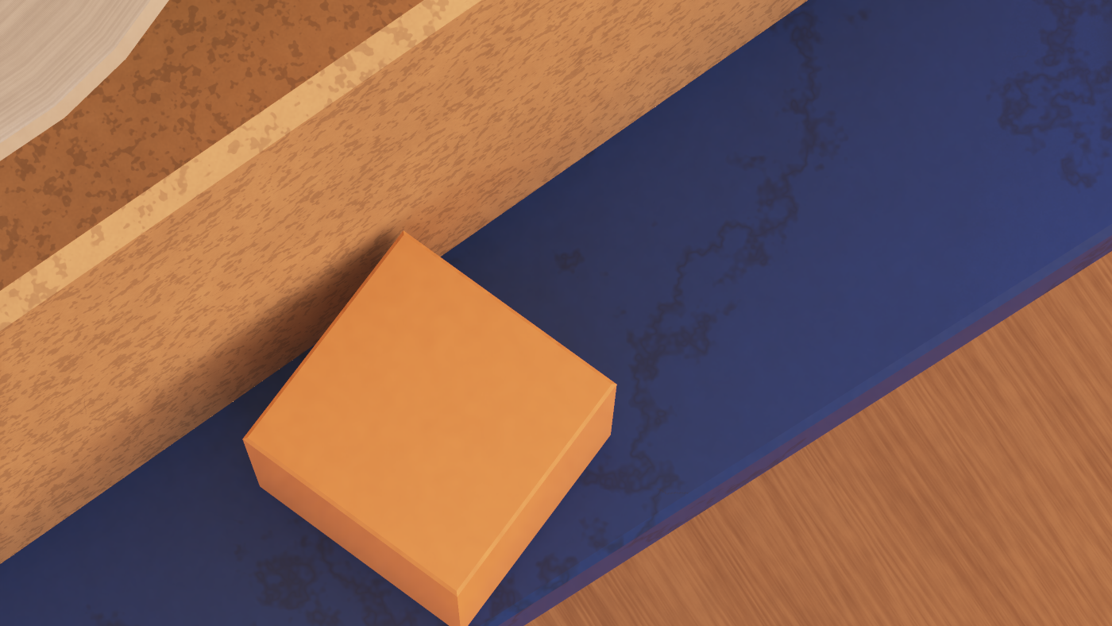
1. The surface at (18, 455) and the surface at (1083, 311): how much farther off is the second one? (Unit: millimetres)
By about 742 millimetres.
2. The surface at (886, 517) — depth? (Unit: millimetres)
I'd say 1515 millimetres.
3. Please compute the straight-line distance between the surface at (886, 517) and the cube located at (431, 431). (Unit: millimetres)
It comes to 719 millimetres.
4. What distance separates the cube located at (431, 431) from the camera? (Unit: millimetres)
About 816 millimetres.
5. Check whether the distance from the camera to the surface at (322, 330) is below 300 millimetres. Yes or no?
no
6. From the surface at (1083, 311), how far is the surface at (18, 455)? (Unit: millimetres)
About 811 millimetres apart.
